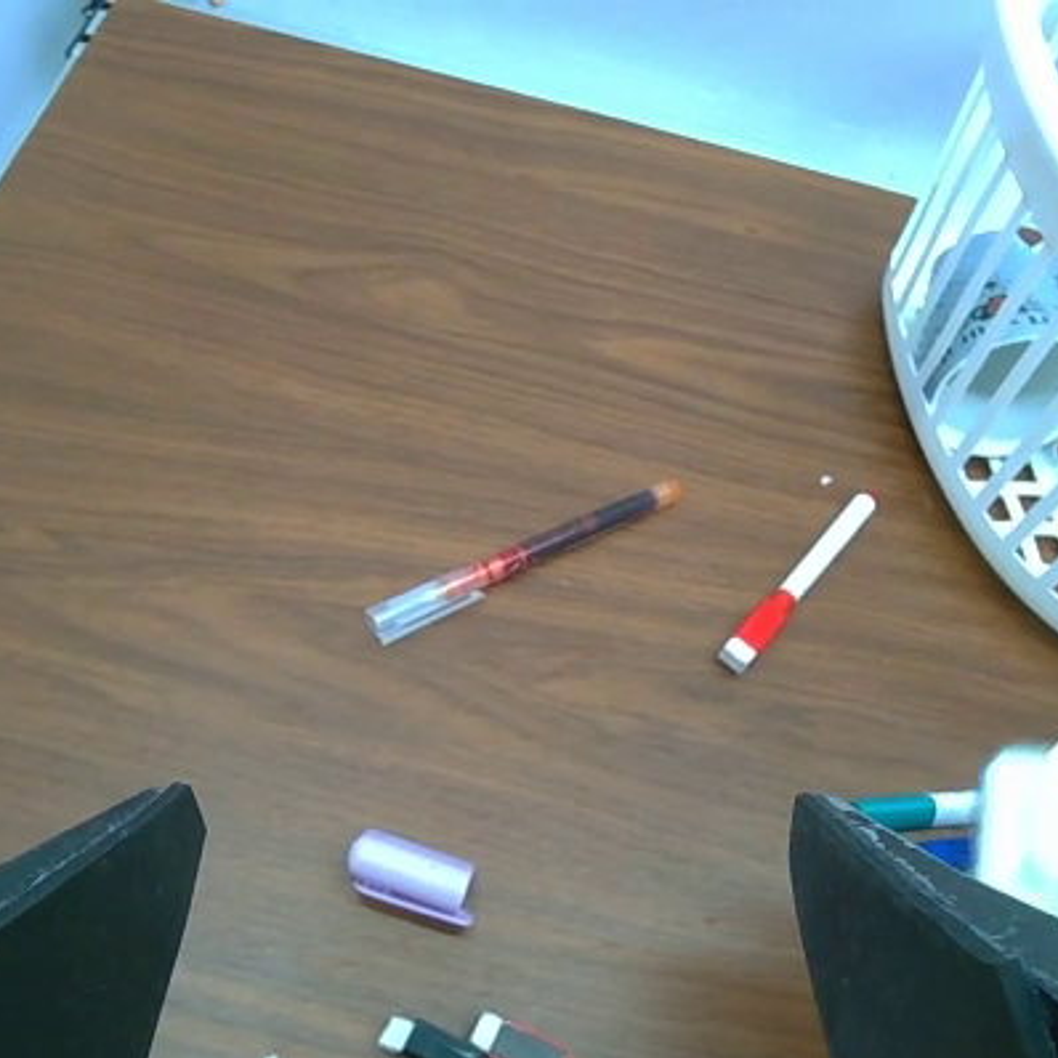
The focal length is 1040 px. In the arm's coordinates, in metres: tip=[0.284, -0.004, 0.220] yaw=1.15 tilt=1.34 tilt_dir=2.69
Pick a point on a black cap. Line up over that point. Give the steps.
Black cap: pixel (439, 1054)
Spot straight below the gripper: (426, 1028)
Gap right in the picture ≈ 0.004 m
Gap up in the picture ≈ -0.007 m
Picture right, in the arm's axes = (cos(yaw), sin(yaw)) = (cos(1.15), sin(1.15)) = (0.408, 0.913)
Picture up, in the arm's axes = (-sin(yaw), cos(yaw)) = (-0.913, 0.408)
Move = gap right · picture right + gap up · picture up = 0.004 · (0.408, 0.913) + (-0.007) · (-0.913, 0.408) = (0.008, 0.001) m
New position = tip + move = (0.284, -0.004) + (0.008, 0.001) = (0.292, -0.003) m
Distance to move = √(0.008² + 0.001²) = 0.008 m
Lined up already (within 0.02 m)? 0.008 < 0.02, so yes
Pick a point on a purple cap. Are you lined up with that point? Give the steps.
Purple cap: pixel (410, 875)
Spot straight below the gripper: (426, 1028)
Gap right in the picture ≈ -0.008 m
Gap up in the picture ≈ 0.045 m
Picture right, in the arm's axes = (cos(yaw), sin(yaw)) = (cos(1.15), sin(1.15)) = (0.408, 0.913)
Picture up, in the arm's axes = (-sin(yaw), cos(yaw)) = (-0.913, 0.408)
Move = gap right · picture right + gap up · picture up = -0.008 · (0.408, 0.913) + 0.045 · (-0.913, 0.408) = (-0.044, 0.011) m
New position = tip + move = (0.284, -0.004) + (-0.044, 0.011) = (0.240, 0.007) m
Distance to move = √((-0.044)² + 0.011²) = 0.045 m
Lined up (within 0.02 m)? 0.045 ≥ 0.02, so no
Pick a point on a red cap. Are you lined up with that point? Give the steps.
Red cap: pixel (756, 634)
Spot straight below the gripper: (426, 1028)
Gap right in the picture ≈ 0.120 m
Gap up in the picture ≈ 0.147 m
Picture right, in the arm's axes = (cos(yaw), sin(yaw)) = (cos(1.15), sin(1.15)) = (0.408, 0.913)
Picture up, in the arm's axes = (-sin(yaw), cos(yaw)) = (-0.913, 0.408)
Move = gap right · picture right + gap up · picture up = 0.120 · (0.408, 0.913) + 0.147 · (-0.913, 0.408) = (-0.085, 0.170) m
New position = tip + move = (0.284, -0.004) + (-0.085, 0.170) = (0.199, 0.166) m
Distance to move = √((-0.085)² + 0.170²) = 0.190 m
Lined up (within 0.02 m)? 0.190 ≥ 0.02, so no
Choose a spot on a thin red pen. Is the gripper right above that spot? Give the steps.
Thin red pen: pixel (527, 559)
Spot straight below the gripper: (426, 1028)
Gap right in the picture ≈ 0.030 m
Gap up in the picture ≈ 0.175 m
Picture right, in the arm's axes = (cos(yaw), sin(yaw)) = (cos(1.15), sin(1.15)) = (0.408, 0.913)
Picture up, in the arm's axes = (-sin(yaw), cos(yaw)) = (-0.913, 0.408)
Move = gap right · picture right + gap up · picture up = 0.030 · (0.408, 0.913) + 0.175 · (-0.913, 0.408) = (-0.148, 0.099) m
New position = tip + move = (0.284, -0.004) + (-0.148, 0.099) = (0.136, 0.095) m
Distance to move = √((-0.148)² + 0.099²) = 0.178 m
Lined up (within 0.02 m)? 0.178 ≥ 0.02, so no
